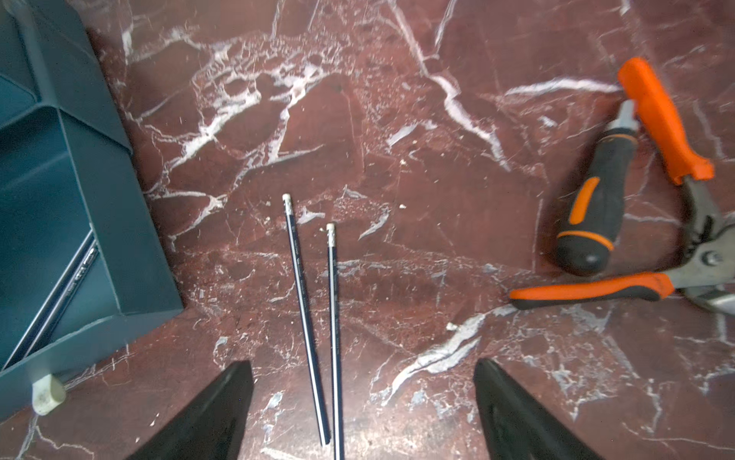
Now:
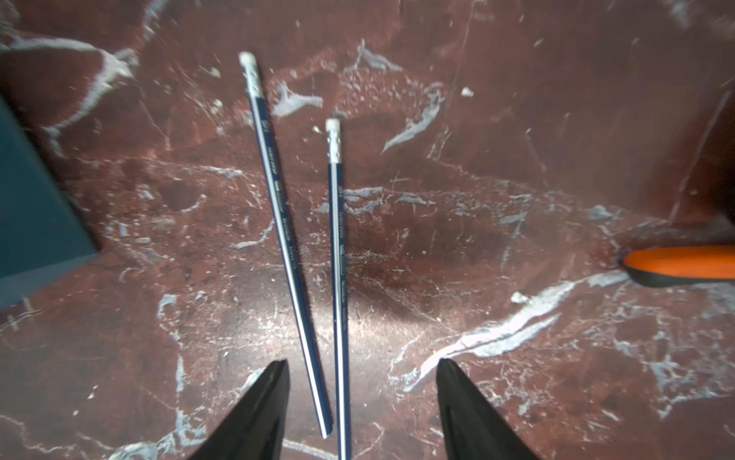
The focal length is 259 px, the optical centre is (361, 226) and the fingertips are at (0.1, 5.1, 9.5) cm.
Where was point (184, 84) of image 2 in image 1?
[250, 210]
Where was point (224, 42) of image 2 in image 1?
[274, 189]
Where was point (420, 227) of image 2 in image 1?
[383, 283]
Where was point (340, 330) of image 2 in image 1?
[335, 355]
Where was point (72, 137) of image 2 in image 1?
[183, 240]
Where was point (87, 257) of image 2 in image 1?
[175, 313]
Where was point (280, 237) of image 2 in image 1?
[298, 293]
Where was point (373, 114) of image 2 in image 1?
[353, 220]
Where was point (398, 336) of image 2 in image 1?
[374, 360]
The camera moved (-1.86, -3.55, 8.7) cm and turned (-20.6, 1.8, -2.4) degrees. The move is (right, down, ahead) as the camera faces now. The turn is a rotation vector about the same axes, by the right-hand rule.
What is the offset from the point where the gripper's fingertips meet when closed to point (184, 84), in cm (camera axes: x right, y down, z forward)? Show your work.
In image 1: (250, 210)
Lens distortion: small
With the camera's turn undone = (250, 210) rotated by (20.6, -1.8, 2.4) degrees = (232, 103)
Parallax in x = 232 − 184 = 48 px
Pixels from centre = 232 − 361 = -129 px
Depth = (focal length × move right − pixels from centre × move ahead) / parallax = (259 × (-1.86) − (-129) × 8.7) / 48 = (-481.74 − (-1122.3)) / 48 = 640.56 / 48 = 13.3 cm
Right of the camera ≈ -9.1 cm
Down from the camera ≈ -6.8 cm
Offset = (right, down, depth) − fingertips = (-9.1, -6.8, 13.3) − (0.1, 5.1, 9.5) = (-9.2, -11.9, 3.8) cm
If I closed now, would that point be between the fingertips? no
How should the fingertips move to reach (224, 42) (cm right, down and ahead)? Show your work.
In image 1: (274, 189)
Lens distortion: small, but non-square pixels can throw off triangulation
Estimated depth ≈ 12.7 cm
Right of the camera ≈ -6.7 cm
Down from the camera ≈ -8.4 cm
Offset = (right, down, depth) − fingertips = (-6.7, -8.4, 12.7) − (0.1, 5.1, 9.5) = (-6.8, -13.5, 3.2) cm
If I closed now, would that point be between the fingertips? no
